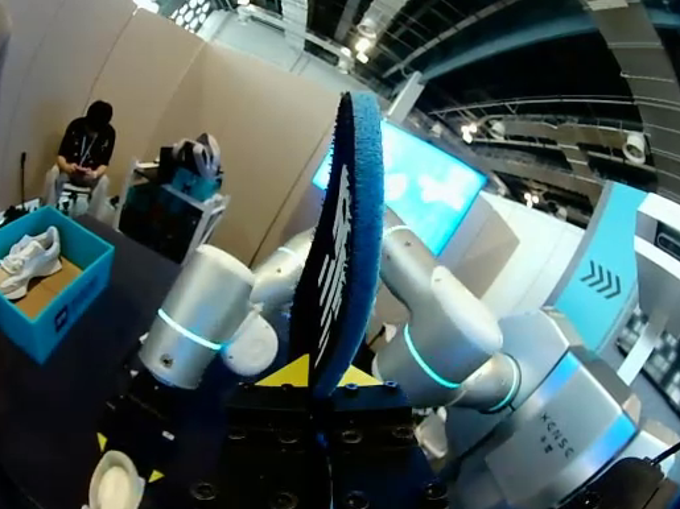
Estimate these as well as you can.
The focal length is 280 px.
Question: What's the distance from my viewpoint to pixel (536, 297) in feet?
Answer: Pixel (536, 297) has a depth from the camera of 7.0 feet.

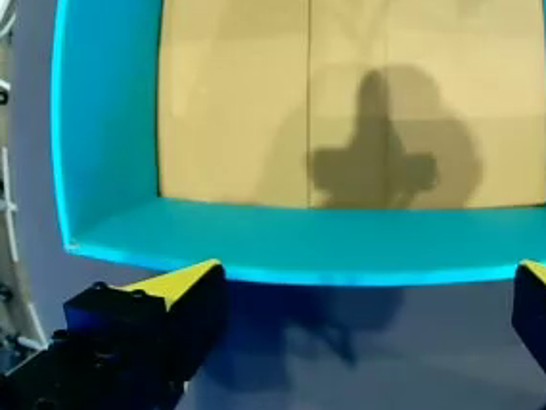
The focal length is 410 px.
Question: What's the distance from my viewpoint to pixel (169, 20) in feet?
Answer: Pixel (169, 20) has a depth from the camera of 1.1 feet.

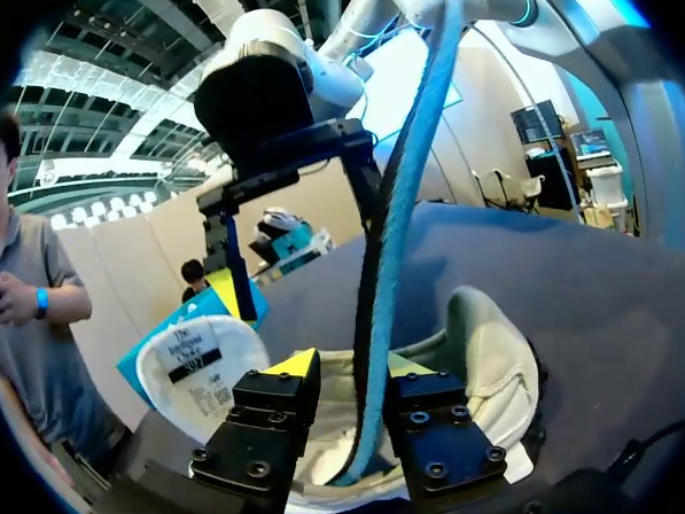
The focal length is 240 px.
Question: What's the distance from my viewpoint to pixel (489, 154) in feet?
Answer: Pixel (489, 154) has a depth from the camera of 6.1 feet.

